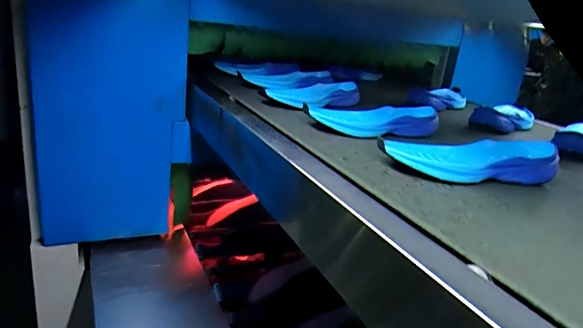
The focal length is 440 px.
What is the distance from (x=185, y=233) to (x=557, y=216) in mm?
854

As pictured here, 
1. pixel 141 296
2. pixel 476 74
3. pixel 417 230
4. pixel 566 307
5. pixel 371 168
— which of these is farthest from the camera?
pixel 476 74

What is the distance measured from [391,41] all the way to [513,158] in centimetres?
78.6

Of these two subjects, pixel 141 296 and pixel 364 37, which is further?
pixel 364 37

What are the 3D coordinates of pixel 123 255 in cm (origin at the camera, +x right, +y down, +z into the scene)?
(-37.3, 20.3, 96.6)

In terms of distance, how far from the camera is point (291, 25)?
1104 millimetres

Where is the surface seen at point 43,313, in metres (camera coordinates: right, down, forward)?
(-0.559, 0.338, 0.977)

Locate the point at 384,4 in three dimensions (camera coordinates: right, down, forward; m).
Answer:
(0.248, -0.427, 1.179)

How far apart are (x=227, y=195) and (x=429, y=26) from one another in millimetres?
769

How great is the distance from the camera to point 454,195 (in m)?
0.526

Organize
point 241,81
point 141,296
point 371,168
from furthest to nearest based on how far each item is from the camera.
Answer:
1. point 241,81
2. point 141,296
3. point 371,168

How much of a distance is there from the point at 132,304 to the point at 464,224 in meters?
0.675

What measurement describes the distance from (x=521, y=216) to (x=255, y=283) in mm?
649

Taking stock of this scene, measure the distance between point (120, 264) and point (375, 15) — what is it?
90.2 cm

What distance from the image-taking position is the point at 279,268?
1.017 m

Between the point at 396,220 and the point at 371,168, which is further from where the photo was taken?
the point at 371,168

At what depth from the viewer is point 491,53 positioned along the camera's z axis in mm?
1326

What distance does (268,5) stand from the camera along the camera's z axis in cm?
99.8

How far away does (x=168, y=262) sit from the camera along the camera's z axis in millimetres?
1010

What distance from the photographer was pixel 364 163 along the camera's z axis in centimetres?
60.1

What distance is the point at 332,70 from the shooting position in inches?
50.98

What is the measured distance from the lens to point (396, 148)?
0.590m
